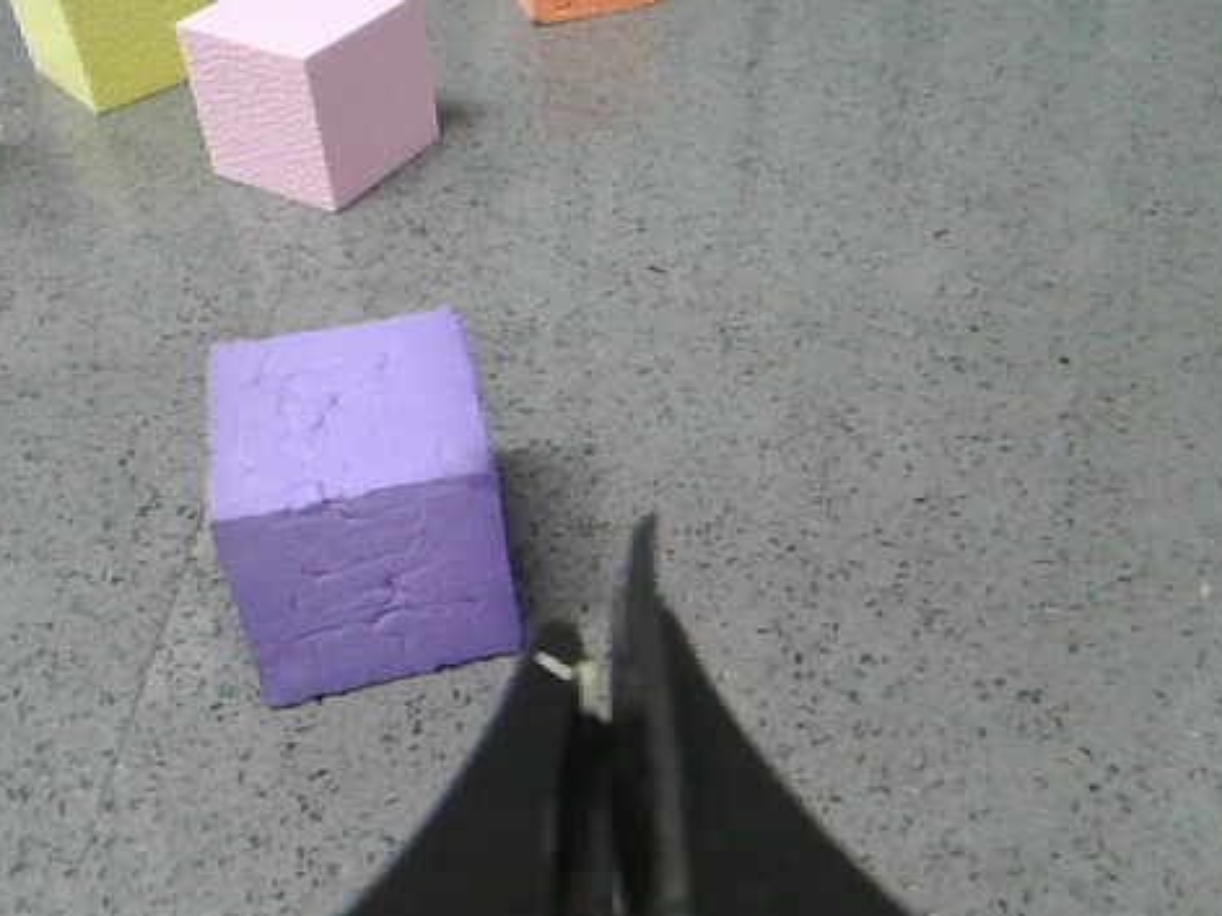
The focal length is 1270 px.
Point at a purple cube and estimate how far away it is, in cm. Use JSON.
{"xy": [359, 522], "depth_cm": 26.2}
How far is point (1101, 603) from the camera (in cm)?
29.7
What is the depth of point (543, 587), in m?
0.312
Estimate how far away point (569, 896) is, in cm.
7.7
